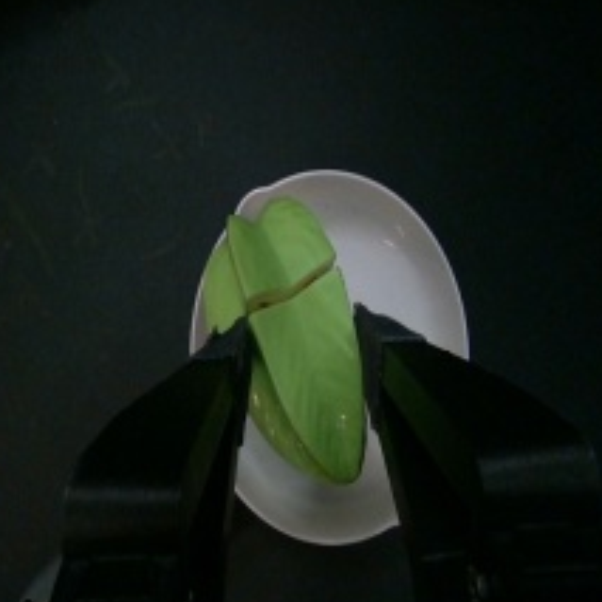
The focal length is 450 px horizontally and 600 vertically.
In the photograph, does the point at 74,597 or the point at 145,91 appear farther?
the point at 145,91

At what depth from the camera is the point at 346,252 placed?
227mm

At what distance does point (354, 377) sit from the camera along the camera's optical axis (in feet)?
0.467

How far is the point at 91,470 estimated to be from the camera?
0.073m

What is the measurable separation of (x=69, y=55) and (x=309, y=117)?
14.3 cm

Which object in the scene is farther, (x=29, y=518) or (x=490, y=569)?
(x=29, y=518)

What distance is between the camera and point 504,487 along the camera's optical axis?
73 mm

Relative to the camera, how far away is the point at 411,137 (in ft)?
0.802

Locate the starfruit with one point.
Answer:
(289, 340)

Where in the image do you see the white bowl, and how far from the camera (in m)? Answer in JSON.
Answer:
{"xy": [414, 275], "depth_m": 0.223}

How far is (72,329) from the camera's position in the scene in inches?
8.78

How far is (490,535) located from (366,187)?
0.516 feet

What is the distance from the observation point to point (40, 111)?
0.241 metres

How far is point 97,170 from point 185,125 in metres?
0.051

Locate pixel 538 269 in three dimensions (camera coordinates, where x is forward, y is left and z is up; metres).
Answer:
(0.235, -0.124, 0.012)

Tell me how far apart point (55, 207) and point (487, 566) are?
23.9 cm

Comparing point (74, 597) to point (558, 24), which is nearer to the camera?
point (74, 597)

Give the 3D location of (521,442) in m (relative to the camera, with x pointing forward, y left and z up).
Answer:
(0.076, -0.037, -0.018)

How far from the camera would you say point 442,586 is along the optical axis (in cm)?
10.2
